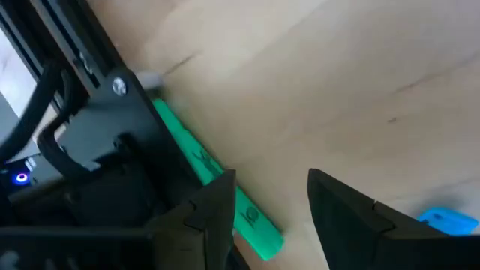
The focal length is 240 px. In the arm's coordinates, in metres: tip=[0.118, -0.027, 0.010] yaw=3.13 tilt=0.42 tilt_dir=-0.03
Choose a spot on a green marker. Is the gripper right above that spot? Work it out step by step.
Green marker: at (201, 159)
Spot straight below the gripper: (283, 154)
Offset right in the picture: about -0.050 m
Offset up in the picture: about -0.010 m
Picture right, in the arm's axes = (cos(yaw), sin(yaw)) = (cos(3.13), sin(3.13)) = (-1.000, 0.012)
Picture up, in the arm's axes = (-sin(yaw), cos(yaw)) = (-0.012, -1.000)
Move = offset right * picture right + offset up * picture up = -0.050 * (-1.000, 0.012) + (-0.010) * (-0.012, -1.000) = (0.050, 0.009) m
Goal = tip + move = (0.118, -0.027) + (0.050, 0.009) = (0.168, -0.018) m
Length of the move = sqrt(0.050^2 + 0.009^2) = 0.051 m
Lined up (within 0.02 m)? 0.051 >= 0.02, so no
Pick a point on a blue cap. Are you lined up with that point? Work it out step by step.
Blue cap: at (450, 220)
Spot straight below the gripper: (283, 154)
Offset right in the picture: about 0.076 m
Offset up in the picture: about -0.011 m
Picture right, in the arm's axes = (cos(yaw), sin(yaw)) = (cos(3.13), sin(3.13)) = (-1.000, 0.012)
Picture up, in the arm's axes = (-sin(yaw), cos(yaw)) = (-0.012, -1.000)
Move = offset right * picture right + offset up * picture up = 0.076 * (-1.000, 0.012) + (-0.011) * (-0.012, -1.000) = (-0.076, 0.012) m
Goal = tip + move = (0.118, -0.027) + (-0.076, 0.012) = (0.042, -0.015) m
Length of the move = sqrt((-0.076)^2 + 0.012^2) = 0.077 m
Lined up (within 0.02 m)? 0.077 >= 0.02, so no
